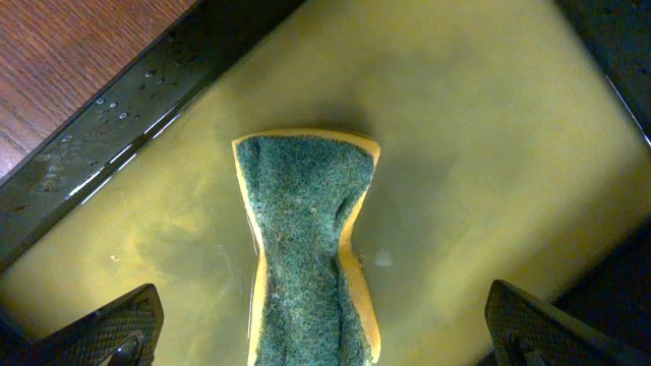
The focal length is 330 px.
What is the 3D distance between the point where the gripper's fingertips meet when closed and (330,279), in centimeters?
2.5

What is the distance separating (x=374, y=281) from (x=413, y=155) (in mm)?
58

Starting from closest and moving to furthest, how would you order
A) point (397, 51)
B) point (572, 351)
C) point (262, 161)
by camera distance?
point (572, 351) < point (262, 161) < point (397, 51)

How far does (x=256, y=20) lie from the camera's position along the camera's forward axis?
0.401ft

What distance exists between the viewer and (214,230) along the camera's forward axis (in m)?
0.14

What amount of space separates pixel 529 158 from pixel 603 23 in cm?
5.8

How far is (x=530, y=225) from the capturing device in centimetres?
14.8

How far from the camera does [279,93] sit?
133mm

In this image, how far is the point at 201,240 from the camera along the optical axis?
5.44 inches

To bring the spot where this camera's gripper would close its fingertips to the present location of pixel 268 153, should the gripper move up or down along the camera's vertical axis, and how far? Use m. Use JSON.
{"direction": "up", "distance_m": 0.044}

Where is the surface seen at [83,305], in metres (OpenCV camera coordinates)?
(-0.102, 0.051, 0.138)

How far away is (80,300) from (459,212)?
16.6 cm

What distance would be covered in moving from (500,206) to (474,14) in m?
0.08

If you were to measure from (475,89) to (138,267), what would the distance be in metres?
0.16

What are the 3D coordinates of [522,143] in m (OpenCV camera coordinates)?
(0.085, -0.017, 0.143)

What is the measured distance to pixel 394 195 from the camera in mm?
142

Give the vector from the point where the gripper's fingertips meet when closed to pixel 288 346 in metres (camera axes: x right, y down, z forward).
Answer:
(-0.013, 0.026, 0.025)

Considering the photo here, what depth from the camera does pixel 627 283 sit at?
14.0cm

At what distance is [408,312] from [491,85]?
0.347 feet

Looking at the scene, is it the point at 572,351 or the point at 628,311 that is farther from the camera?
the point at 628,311

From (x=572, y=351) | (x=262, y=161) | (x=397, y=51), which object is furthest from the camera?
(x=397, y=51)

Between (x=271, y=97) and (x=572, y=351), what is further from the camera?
(x=271, y=97)

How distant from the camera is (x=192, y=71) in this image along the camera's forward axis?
11.8 centimetres

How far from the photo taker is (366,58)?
0.13 meters

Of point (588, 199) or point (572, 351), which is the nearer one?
point (572, 351)

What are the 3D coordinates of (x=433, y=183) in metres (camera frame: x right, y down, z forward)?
(0.046, 0.000, 0.142)

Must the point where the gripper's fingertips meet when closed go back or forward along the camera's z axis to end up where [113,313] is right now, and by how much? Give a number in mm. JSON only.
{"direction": "back", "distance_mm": 20}
